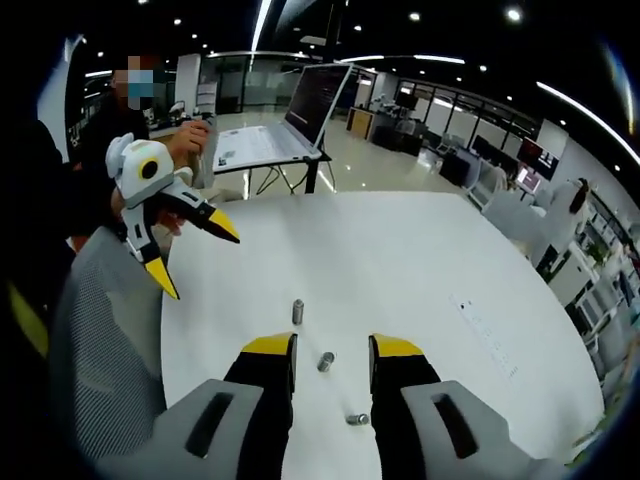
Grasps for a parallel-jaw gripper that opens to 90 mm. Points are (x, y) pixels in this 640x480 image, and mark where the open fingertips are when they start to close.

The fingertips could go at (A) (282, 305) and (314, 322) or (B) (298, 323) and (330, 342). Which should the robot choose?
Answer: A

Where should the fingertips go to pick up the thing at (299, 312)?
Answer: [[286, 314], [309, 316]]

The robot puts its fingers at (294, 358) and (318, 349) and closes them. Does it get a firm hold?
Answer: No

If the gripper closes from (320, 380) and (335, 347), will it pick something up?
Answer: Yes

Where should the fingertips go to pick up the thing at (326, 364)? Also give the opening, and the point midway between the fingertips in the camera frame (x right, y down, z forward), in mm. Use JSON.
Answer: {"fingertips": [[310, 350], [341, 374]], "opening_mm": 53, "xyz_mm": [-3, 157, 251]}

